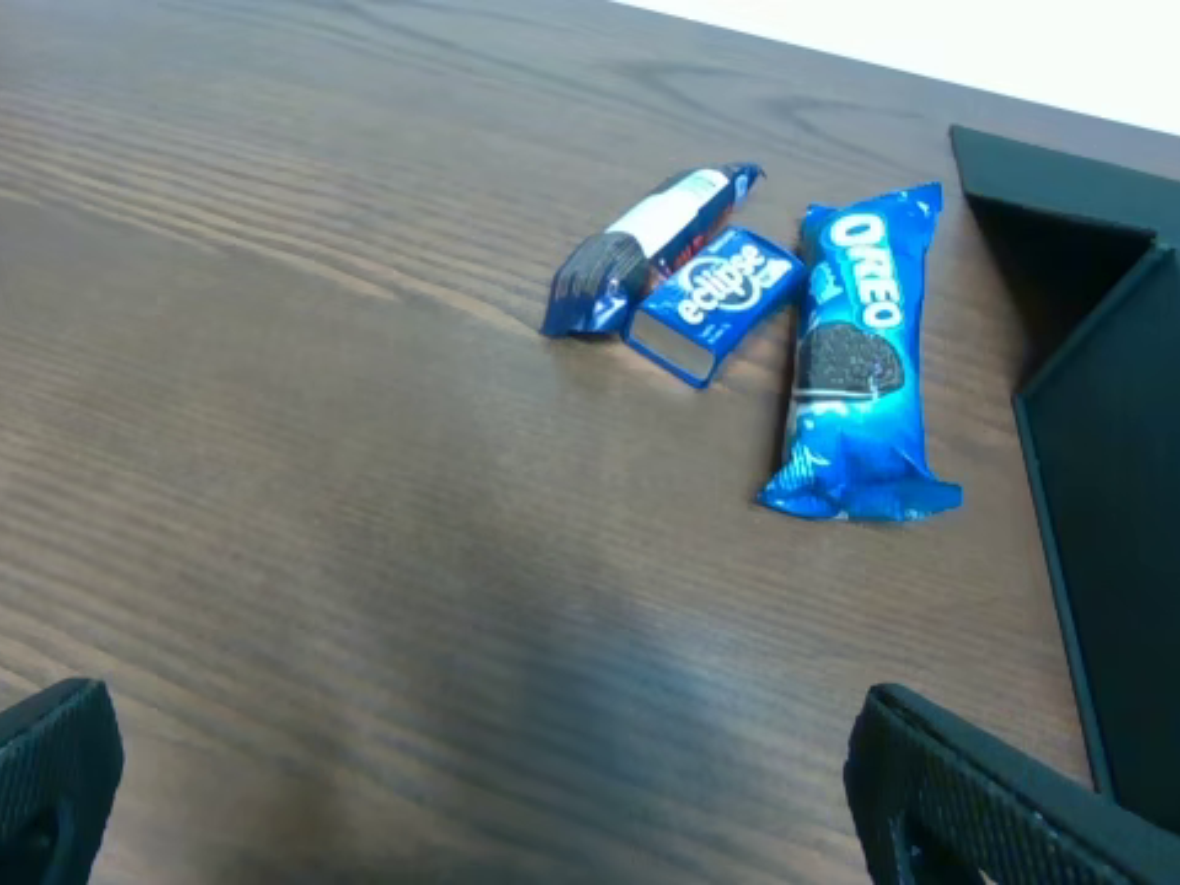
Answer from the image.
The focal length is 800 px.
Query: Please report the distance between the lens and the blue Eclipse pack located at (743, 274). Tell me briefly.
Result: It's 318mm away.
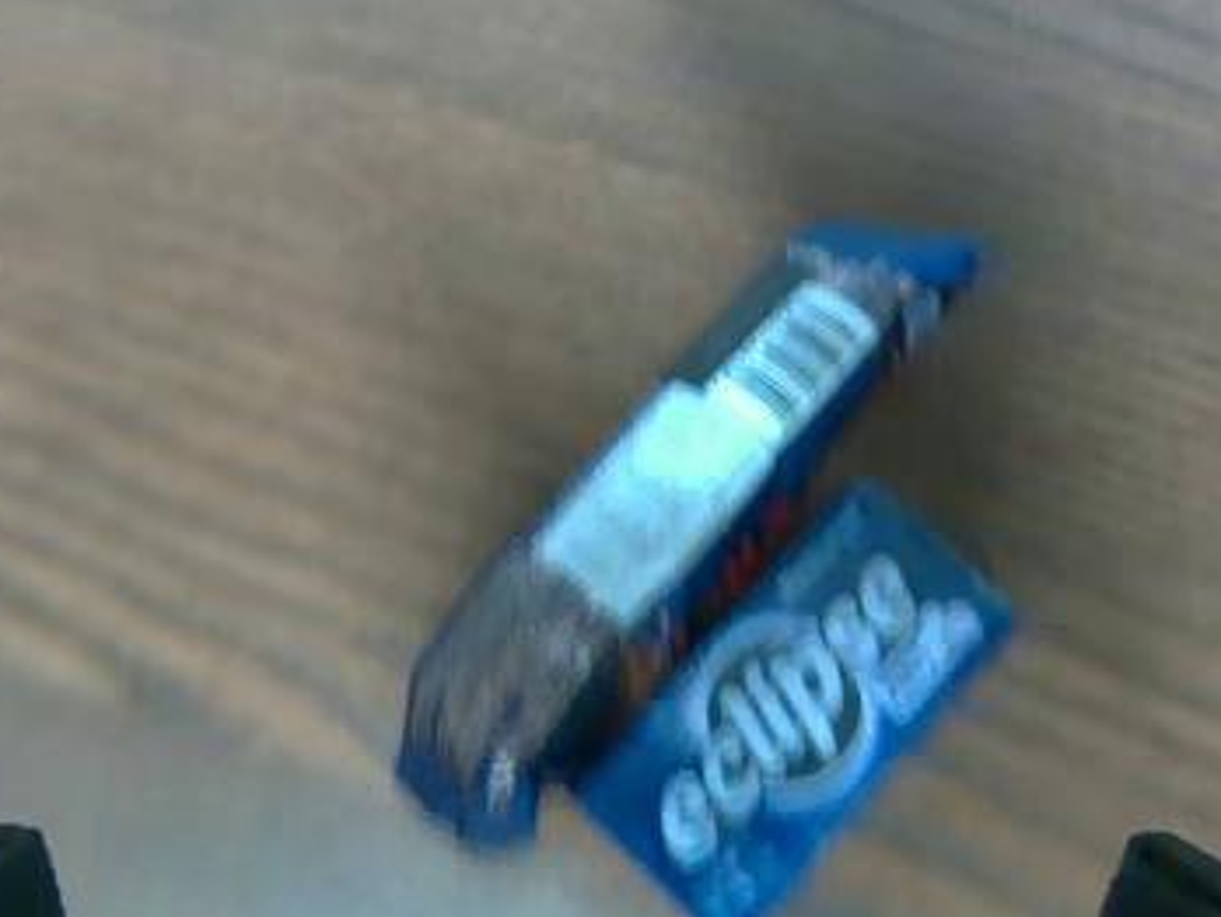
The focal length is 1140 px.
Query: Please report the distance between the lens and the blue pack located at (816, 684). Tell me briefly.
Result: It's 192mm away.
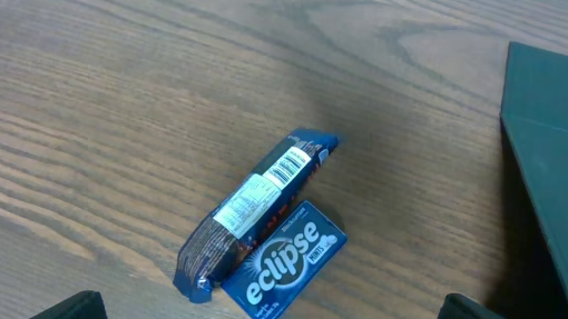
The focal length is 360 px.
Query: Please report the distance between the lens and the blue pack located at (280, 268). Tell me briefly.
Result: It's 218mm away.
